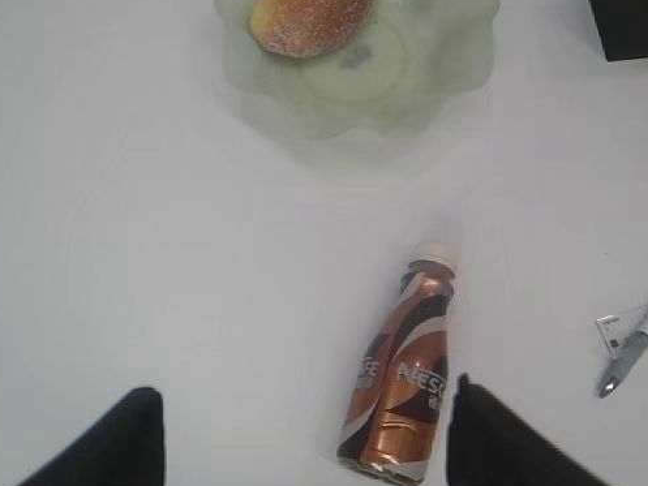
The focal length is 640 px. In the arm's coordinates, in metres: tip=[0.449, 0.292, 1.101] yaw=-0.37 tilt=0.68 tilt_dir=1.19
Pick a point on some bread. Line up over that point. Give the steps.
Bread: pixel (310, 13)
Spot straight below the gripper: (296, 461)
Error right in the picture ≈ 0.008 m
Error up in the picture ≈ 0.325 m
Picture right, in the arm's axes = (cos(yaw), sin(yaw)) = (cos(-0.37), sin(-0.37)) = (0.932, -0.362)
Picture up, in the arm's axes = (-sin(yaw), cos(yaw)) = (0.362, 0.932)
Move = error right × picture right + error up × picture up = 0.008 × (0.932, -0.362) + 0.325 × (0.362, 0.932) = (0.125, 0.300) m
New position = tip + move = (0.449, 0.292) + (0.125, 0.300) = (0.574, 0.592) m
Length of the move = √(0.125² + 0.300²) = 0.325 m
Lined up to begin with (within 0.02 m)? 0.325 ≥ 0.02, so no
